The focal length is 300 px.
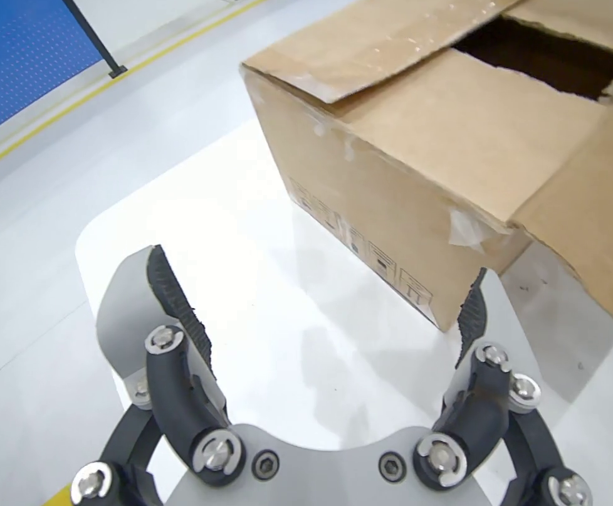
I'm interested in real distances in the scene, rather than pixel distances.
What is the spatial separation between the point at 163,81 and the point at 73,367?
75.41 inches

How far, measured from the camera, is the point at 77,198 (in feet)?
5.34

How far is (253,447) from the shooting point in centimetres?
7.3

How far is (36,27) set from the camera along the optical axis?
6.199 feet

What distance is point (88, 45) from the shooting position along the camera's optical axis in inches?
83.99

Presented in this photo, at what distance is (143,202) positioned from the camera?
43.4 centimetres

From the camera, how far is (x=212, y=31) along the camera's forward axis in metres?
2.41

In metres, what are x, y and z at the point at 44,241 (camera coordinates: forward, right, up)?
(1.503, -1.298, 0.060)

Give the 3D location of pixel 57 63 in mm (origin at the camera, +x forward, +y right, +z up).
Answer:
(2083, -1750, 1334)

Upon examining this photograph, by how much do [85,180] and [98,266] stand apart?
1.68 metres

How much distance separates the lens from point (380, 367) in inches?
10.16

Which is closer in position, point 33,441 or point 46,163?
point 33,441

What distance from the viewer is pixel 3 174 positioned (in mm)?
1946

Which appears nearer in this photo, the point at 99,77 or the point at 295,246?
the point at 295,246

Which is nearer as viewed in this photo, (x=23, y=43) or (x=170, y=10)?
(x=23, y=43)

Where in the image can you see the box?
[468,126]

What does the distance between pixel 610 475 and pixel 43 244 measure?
2016mm

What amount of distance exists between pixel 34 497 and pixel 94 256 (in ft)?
3.62
